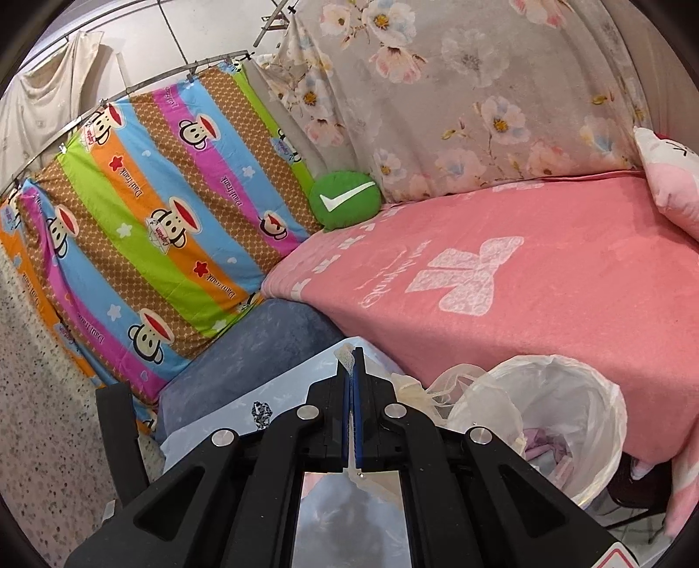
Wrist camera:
**Question:** Which one is farther, camera-wise: the floral curtain at pixel (x=459, y=88) or the white-bagged trash bin at pixel (x=564, y=411)?
[A] the floral curtain
[B] the white-bagged trash bin
**Answer:** A

**Question:** Which one is farther, camera-wise: the green check-mark pillow at pixel (x=345, y=199) or the pink blanket at pixel (x=503, y=271)?
[A] the green check-mark pillow
[B] the pink blanket
**Answer:** A

**Question:** Which one is farther, camera-wise: pixel (x=460, y=182) or pixel (x=328, y=351)?
[A] pixel (x=328, y=351)
[B] pixel (x=460, y=182)
**Answer:** B

**Question:** Which one is farther, camera-wise: pixel (x=319, y=365) or the striped monkey-print sheet at pixel (x=144, y=210)?
[A] the striped monkey-print sheet at pixel (x=144, y=210)
[B] pixel (x=319, y=365)
**Answer:** A

**Question:** Which one is farther, camera-wise: pixel (x=441, y=154) or pixel (x=439, y=313)?
[A] pixel (x=441, y=154)
[B] pixel (x=439, y=313)
**Answer:** A

**Question:** Which one is farther, camera-wise: pixel (x=556, y=331) or pixel (x=520, y=190)?
[A] pixel (x=556, y=331)
[B] pixel (x=520, y=190)
**Answer:** B

**Question:** Distance, the floral curtain at pixel (x=459, y=88) to the pink blanket at pixel (x=503, y=271)?
[A] 25.3 inches
[B] 91.9 inches
[C] 48.2 inches
**Answer:** A

